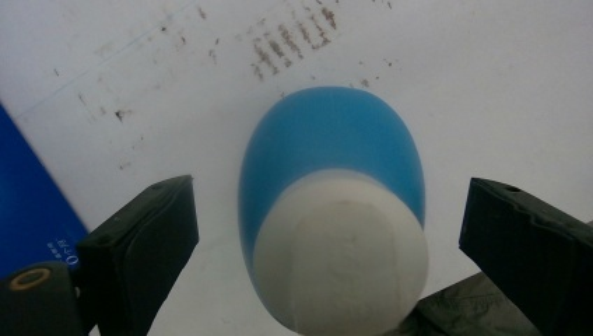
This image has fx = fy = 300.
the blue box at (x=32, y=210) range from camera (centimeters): 22.3
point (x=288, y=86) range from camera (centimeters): 23.4
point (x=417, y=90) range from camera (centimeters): 23.1
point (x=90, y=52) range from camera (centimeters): 23.4
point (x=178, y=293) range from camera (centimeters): 26.8
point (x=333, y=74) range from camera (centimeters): 23.1
